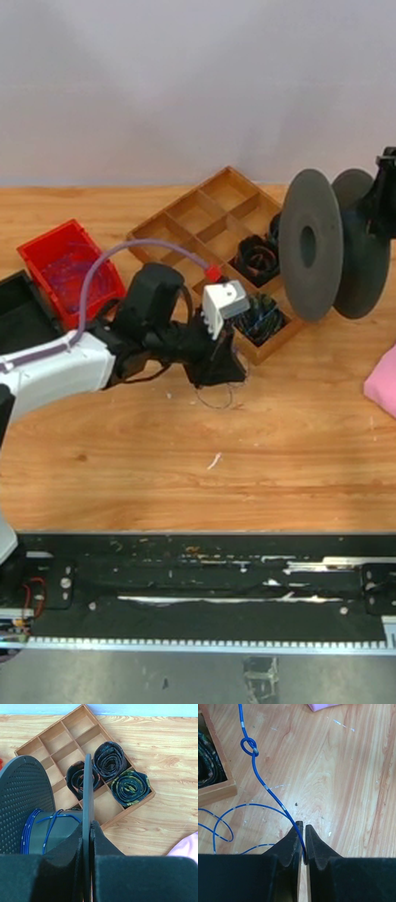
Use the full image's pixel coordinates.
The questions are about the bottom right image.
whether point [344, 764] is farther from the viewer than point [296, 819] yes
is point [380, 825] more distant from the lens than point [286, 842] yes
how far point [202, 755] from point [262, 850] 0.131 m
